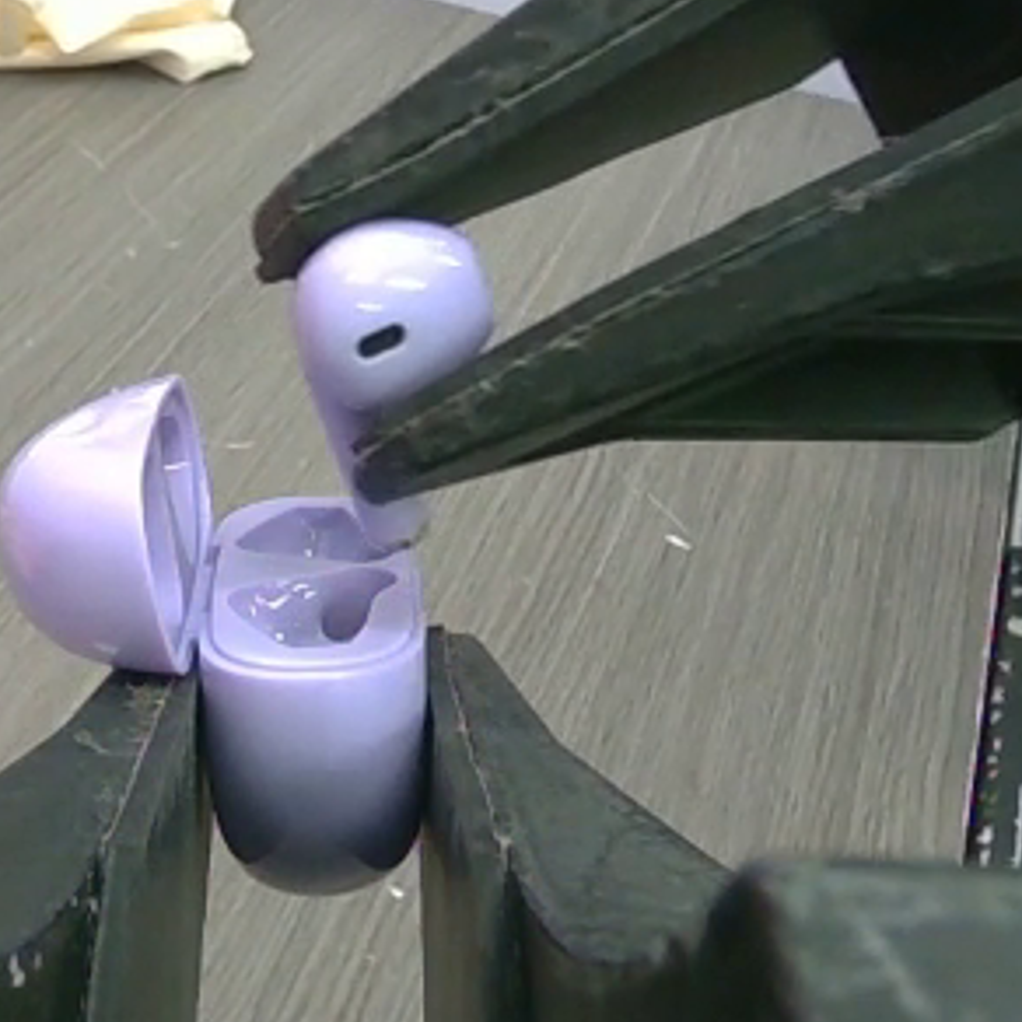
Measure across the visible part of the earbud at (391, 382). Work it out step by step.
Physical size ≈ 1.3 cm
Opposite edges: (316, 408), (472, 356)
Size in the image = √((472 − 316)² + (408 − 356)²) = 164 px
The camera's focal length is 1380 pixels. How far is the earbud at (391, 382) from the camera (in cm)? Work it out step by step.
Distance = focal length × physical size ÷ size in the image = 1380 × 1.3 ÷ 164 = 10.9 cm
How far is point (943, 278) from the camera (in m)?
0.10
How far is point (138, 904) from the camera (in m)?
0.09
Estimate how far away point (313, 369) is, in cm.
10.9
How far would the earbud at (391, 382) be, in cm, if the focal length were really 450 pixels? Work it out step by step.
Distance = focal length × physical size ÷ size in the image = 450 × 1.3 ÷ 164 = 3.6 cm
